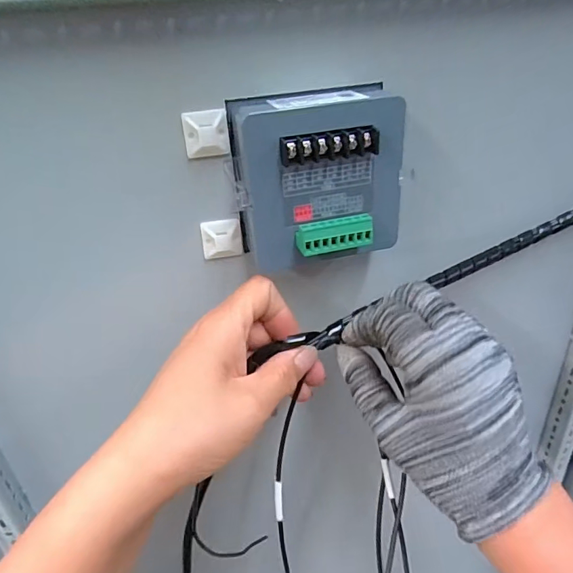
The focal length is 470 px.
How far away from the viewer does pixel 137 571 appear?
0.495 m

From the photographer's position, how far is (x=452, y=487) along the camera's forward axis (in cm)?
23.6

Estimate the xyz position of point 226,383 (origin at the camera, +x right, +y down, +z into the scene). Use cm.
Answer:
(-3.1, 5.0, 23.9)

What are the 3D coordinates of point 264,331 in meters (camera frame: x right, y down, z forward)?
(-0.014, 0.028, 0.287)

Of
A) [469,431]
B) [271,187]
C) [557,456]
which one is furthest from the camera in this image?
[557,456]

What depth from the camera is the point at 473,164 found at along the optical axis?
36.7 centimetres

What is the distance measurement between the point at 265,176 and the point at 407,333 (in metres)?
0.111

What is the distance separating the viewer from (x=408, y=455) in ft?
0.804

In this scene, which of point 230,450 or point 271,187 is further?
point 271,187

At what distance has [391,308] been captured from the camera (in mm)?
250

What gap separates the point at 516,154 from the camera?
0.361 meters

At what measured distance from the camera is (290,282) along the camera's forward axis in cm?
31.2

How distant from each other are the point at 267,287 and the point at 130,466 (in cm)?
11.7

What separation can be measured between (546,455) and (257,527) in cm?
30.8

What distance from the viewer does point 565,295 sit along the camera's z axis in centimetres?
41.2

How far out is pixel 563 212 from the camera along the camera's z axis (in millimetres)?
347

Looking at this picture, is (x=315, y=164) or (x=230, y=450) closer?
(x=230, y=450)

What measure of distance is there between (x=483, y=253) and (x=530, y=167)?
0.085 m

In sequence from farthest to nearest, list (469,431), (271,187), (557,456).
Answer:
(557,456) → (271,187) → (469,431)

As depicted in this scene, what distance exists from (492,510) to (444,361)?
78 mm

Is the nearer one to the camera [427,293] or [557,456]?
[427,293]

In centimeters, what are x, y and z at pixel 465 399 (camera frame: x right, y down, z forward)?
(8.7, 5.5, 22.7)

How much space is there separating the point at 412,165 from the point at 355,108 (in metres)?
0.132
